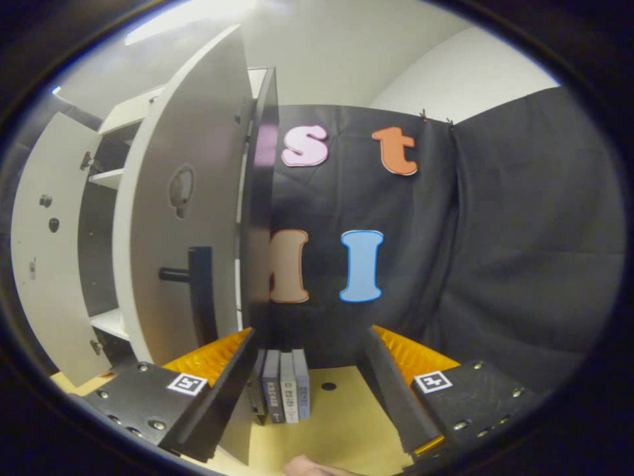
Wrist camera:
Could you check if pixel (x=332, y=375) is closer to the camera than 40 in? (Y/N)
Y
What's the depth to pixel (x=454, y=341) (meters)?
0.703 m
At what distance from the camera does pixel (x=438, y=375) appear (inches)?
2.4 in
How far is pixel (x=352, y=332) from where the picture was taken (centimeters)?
81.1 cm
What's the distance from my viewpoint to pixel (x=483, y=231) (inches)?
26.5 in
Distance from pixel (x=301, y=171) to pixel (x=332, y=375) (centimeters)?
97.9 cm
